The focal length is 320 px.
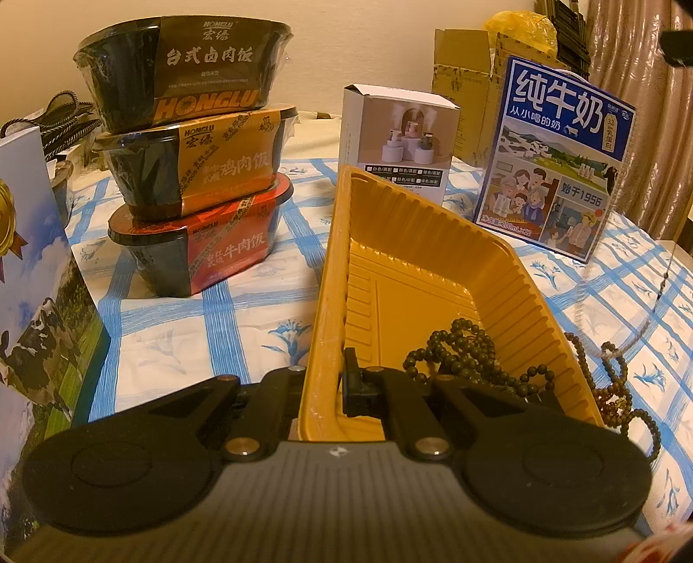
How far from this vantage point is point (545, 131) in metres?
0.364

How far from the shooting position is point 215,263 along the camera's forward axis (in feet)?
0.993

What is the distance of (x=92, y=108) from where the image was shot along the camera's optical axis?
26.32 inches

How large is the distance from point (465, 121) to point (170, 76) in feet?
2.736

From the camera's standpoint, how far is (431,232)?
321mm

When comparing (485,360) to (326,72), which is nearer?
(485,360)

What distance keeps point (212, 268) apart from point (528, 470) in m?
0.307

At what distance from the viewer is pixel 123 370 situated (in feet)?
0.726

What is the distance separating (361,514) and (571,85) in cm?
52.4

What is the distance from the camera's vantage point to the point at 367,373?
0.103 meters

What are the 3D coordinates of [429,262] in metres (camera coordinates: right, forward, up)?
(0.099, 0.334, 0.013)

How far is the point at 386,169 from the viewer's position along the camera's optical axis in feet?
1.301

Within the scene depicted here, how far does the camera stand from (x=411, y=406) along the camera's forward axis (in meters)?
0.074

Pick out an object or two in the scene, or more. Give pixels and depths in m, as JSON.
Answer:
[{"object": "checkered counter", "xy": [243, 312], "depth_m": 0.291}]

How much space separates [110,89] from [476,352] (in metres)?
0.366

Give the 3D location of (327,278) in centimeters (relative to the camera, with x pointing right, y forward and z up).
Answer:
(-0.4, 15.6, -0.2)

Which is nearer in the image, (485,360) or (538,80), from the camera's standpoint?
(485,360)

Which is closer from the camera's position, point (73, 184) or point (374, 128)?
point (374, 128)
